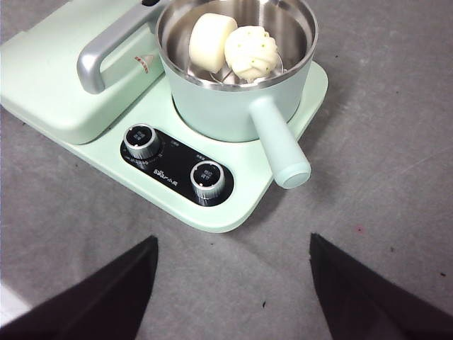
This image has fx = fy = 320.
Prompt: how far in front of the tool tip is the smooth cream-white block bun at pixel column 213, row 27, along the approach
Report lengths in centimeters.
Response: 25.5

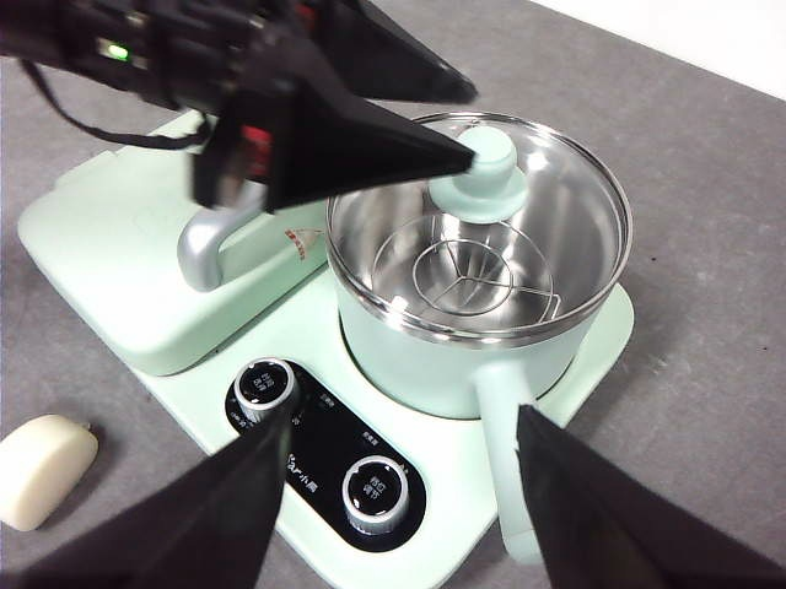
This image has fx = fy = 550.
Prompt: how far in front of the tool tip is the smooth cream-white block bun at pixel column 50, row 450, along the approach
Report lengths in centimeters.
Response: 16.4

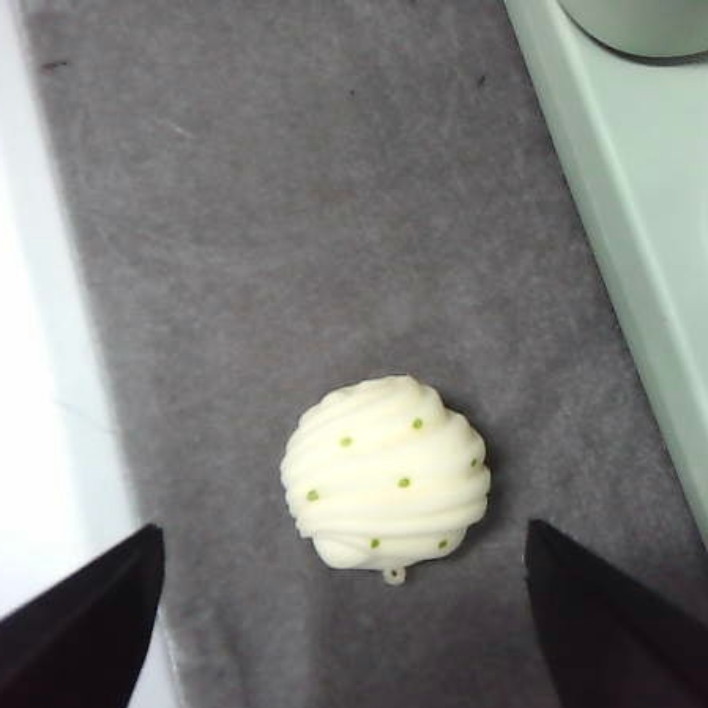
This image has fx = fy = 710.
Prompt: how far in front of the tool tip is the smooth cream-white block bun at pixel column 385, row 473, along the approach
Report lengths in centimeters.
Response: 5.9

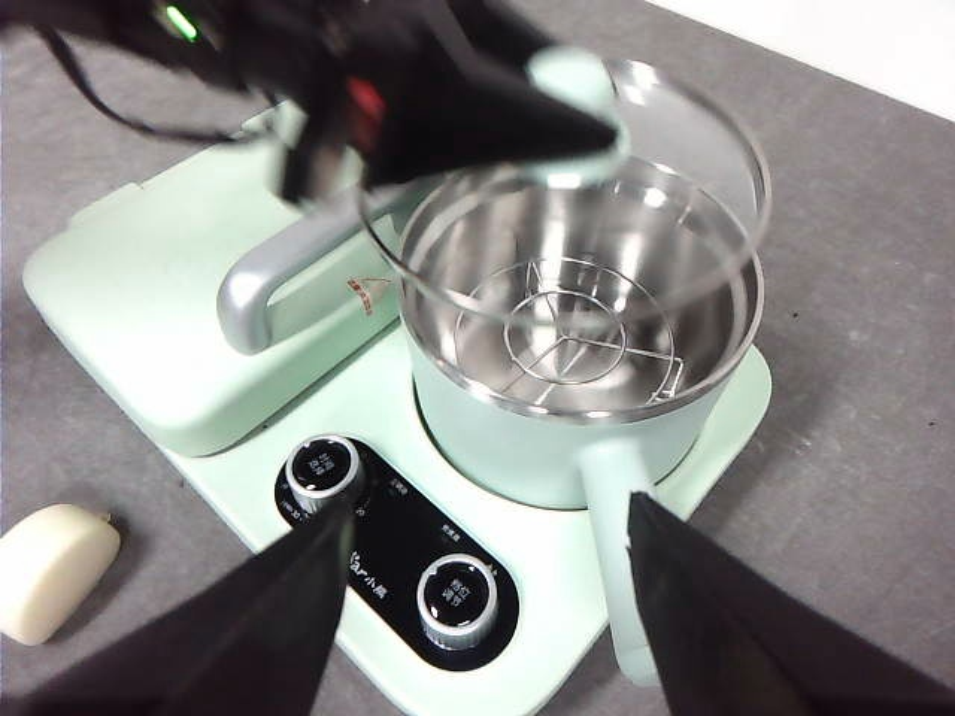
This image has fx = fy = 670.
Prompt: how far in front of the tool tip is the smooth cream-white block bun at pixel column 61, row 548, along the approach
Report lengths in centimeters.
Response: 16.4

